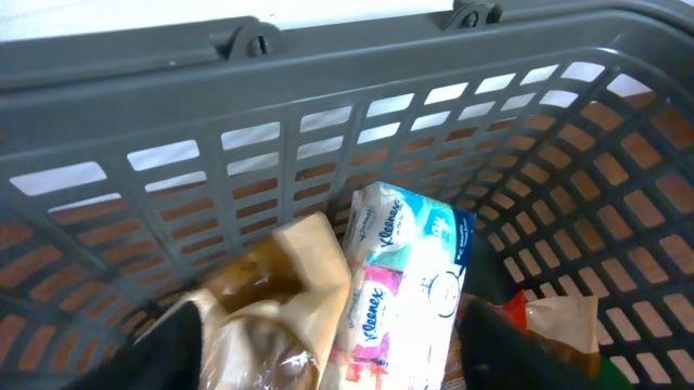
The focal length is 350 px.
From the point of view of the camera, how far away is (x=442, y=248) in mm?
218

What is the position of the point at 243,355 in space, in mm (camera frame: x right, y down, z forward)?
(-65, 99, 217)

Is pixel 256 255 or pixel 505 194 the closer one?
pixel 256 255

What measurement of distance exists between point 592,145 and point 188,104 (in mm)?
267

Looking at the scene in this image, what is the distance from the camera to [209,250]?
230mm

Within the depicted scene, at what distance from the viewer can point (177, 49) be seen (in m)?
0.12

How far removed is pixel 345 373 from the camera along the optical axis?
0.20 metres

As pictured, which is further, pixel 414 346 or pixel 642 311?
pixel 642 311

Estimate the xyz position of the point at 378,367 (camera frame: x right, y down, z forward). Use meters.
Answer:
(0.017, 0.097, 0.197)

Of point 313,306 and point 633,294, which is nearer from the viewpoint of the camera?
point 313,306

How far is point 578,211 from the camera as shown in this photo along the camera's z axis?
10.99 inches

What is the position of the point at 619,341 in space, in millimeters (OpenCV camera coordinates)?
(213, 115, 273)

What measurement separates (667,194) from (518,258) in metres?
0.14

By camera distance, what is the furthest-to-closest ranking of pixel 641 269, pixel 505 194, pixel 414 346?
pixel 505 194, pixel 641 269, pixel 414 346

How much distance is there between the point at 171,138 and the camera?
14.1 cm

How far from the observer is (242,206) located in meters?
0.20

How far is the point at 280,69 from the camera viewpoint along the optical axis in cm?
13.8

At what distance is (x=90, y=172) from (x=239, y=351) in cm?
13.7

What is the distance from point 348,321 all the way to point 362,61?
0.14 meters

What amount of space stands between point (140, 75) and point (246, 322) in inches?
6.28

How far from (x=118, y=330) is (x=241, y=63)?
0.697ft

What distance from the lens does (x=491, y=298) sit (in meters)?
0.36

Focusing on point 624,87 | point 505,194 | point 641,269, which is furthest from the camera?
point 505,194
